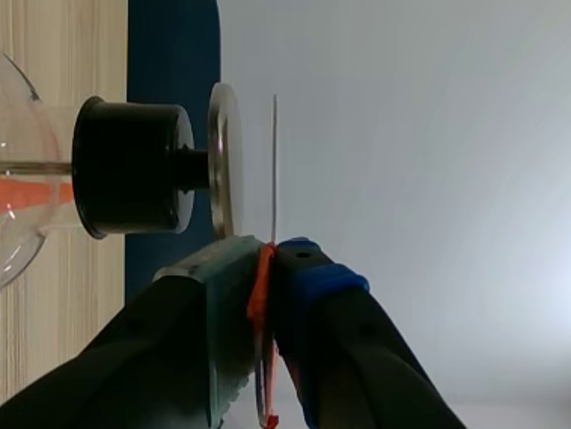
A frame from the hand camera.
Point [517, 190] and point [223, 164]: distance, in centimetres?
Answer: 140.2 centimetres
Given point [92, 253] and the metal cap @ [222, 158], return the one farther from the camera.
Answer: Point [92, 253]
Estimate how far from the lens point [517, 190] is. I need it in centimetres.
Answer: 142.2 centimetres
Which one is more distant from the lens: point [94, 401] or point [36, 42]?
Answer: Point [36, 42]
